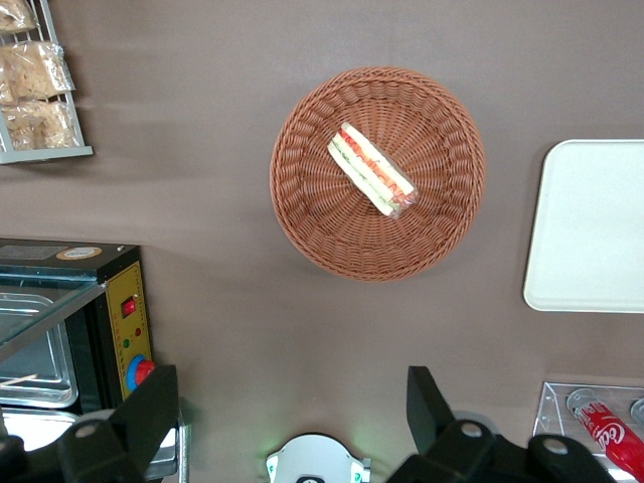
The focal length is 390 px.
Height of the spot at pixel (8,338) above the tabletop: 0.275 metres
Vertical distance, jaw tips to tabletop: 0.458 metres
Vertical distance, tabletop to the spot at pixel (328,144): 0.028 metres
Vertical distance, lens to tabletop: 0.597 metres
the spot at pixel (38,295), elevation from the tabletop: 0.133 metres
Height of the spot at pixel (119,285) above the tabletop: 0.081 metres
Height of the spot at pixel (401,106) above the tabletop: 0.015 metres
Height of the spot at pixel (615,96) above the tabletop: 0.000 metres
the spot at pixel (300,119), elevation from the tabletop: 0.051 metres
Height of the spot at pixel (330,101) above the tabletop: 0.038 metres
